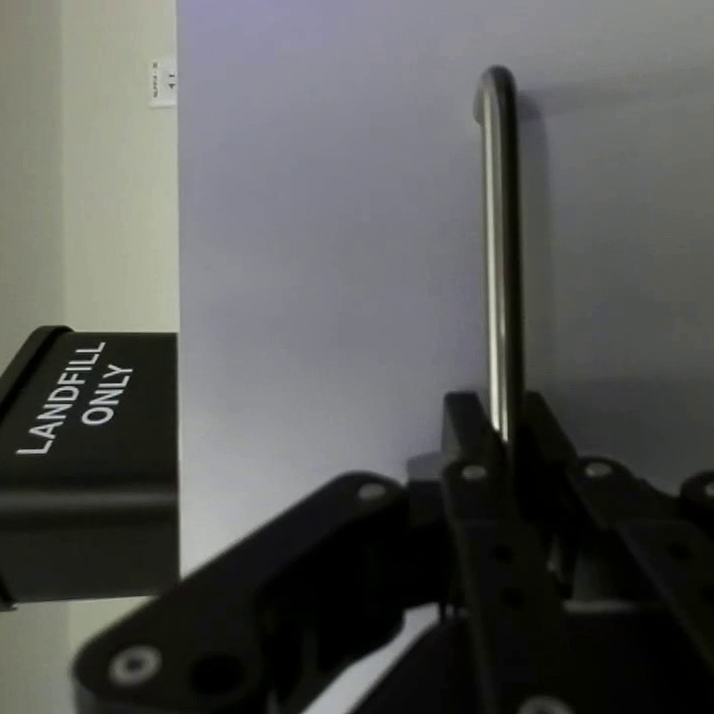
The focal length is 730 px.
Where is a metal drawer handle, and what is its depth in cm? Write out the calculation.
Position in the image: (500, 248)
Edge pixels: (493, 66), (510, 448)
Apparent span = sqrt((510 - 493)^2 + (448 - 66)^2) = 382 px
Physical span: about 8.3 cm
Distance = focal length * physical span / apparent span = 730 * 8.3 / 382 = 15.9 cm
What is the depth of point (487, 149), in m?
0.16
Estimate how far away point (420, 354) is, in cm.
16.7
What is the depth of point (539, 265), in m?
0.17
